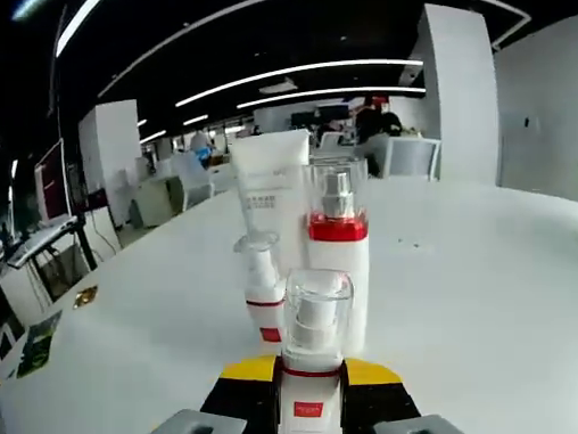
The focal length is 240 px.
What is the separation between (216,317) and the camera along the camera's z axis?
0.858ft

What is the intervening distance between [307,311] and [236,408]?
0.04 meters

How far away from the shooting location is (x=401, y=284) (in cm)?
26.9

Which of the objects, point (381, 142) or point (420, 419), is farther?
point (381, 142)

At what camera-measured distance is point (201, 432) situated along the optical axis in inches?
1.70

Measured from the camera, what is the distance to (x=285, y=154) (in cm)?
15.2

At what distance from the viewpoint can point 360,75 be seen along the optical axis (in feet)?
15.98

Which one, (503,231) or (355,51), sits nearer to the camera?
(503,231)

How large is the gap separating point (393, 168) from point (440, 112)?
42.38 inches

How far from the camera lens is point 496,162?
6.037 feet

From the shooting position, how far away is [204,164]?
2573 mm

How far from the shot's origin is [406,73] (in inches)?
177.35

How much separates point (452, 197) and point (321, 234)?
0.65 m

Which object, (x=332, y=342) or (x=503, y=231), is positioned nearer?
(x=332, y=342)

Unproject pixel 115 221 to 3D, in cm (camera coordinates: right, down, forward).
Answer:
(-313.8, -3.5, 352.5)

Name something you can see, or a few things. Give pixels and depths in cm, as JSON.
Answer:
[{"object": "white table", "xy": [502, 303], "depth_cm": 18.8}, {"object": "white tube", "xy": [269, 190], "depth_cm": 15.9}, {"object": "shorter pump bottle", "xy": [262, 287], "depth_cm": 14.9}, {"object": "tall bottle", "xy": [337, 253], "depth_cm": 14.0}, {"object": "small pump bottle", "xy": [313, 355], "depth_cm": 8.5}]

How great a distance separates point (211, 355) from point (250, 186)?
0.17 m

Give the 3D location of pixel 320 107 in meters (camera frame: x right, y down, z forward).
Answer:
(0.618, -2.368, 4.778)
